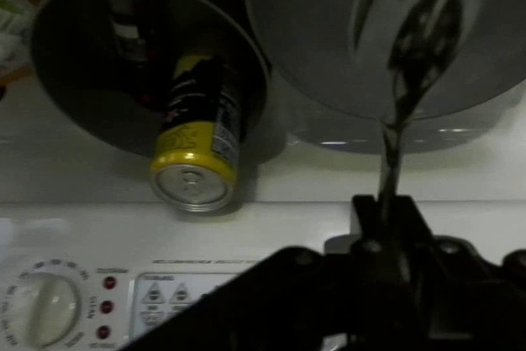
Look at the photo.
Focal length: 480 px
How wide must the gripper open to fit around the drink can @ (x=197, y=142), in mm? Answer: 53 millimeters
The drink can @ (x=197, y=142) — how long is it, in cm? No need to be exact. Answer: 12 centimeters
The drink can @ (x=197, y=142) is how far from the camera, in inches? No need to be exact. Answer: 12 inches
